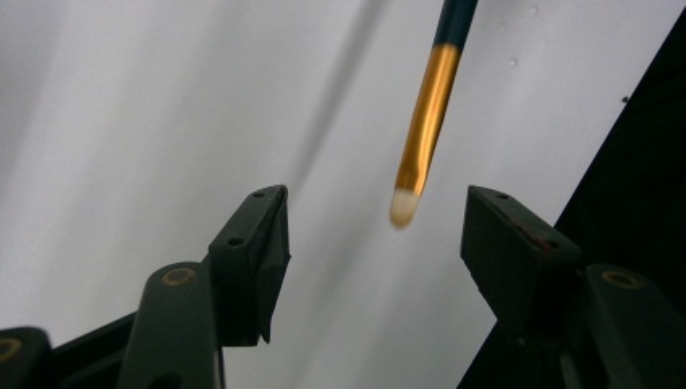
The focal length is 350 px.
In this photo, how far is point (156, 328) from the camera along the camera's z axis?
55 mm

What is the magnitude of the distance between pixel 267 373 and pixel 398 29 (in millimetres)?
176

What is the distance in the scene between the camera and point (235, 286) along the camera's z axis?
2.79 inches

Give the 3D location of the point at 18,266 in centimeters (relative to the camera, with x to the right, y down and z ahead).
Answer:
(-15.6, 3.4, 16.7)

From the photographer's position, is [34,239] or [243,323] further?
[34,239]

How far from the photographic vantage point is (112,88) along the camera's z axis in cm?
15.4

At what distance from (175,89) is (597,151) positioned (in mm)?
198

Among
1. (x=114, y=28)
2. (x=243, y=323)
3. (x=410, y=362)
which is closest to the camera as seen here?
(x=243, y=323)

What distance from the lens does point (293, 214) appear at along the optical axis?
0.165m

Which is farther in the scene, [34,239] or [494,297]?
[34,239]

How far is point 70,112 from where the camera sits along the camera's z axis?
6.14 inches

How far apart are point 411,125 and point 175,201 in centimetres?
11.3

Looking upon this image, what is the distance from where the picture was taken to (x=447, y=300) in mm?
173

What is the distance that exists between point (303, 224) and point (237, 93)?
0.217 feet

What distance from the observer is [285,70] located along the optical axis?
0.506 feet

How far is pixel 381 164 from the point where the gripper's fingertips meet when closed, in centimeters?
5.4

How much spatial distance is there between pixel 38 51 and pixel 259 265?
0.516 ft

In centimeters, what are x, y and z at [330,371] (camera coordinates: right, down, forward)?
(-0.7, 9.0, 17.8)

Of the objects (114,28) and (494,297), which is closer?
(494,297)

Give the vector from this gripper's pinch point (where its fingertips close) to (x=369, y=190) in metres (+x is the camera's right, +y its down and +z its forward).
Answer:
(0.003, -0.010, 0.050)

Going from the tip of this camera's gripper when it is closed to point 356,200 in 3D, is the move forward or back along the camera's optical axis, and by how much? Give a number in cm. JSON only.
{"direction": "forward", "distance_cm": 5.1}

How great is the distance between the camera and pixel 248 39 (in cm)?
15.2

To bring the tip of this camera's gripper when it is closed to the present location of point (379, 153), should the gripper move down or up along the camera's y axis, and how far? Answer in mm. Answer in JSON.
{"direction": "up", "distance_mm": 27}

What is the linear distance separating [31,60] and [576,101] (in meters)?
0.243

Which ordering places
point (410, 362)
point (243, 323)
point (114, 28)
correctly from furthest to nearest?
point (410, 362), point (114, 28), point (243, 323)

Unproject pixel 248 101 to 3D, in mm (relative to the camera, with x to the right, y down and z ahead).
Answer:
(-42, -42, 156)

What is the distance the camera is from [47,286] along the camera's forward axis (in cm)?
16.9
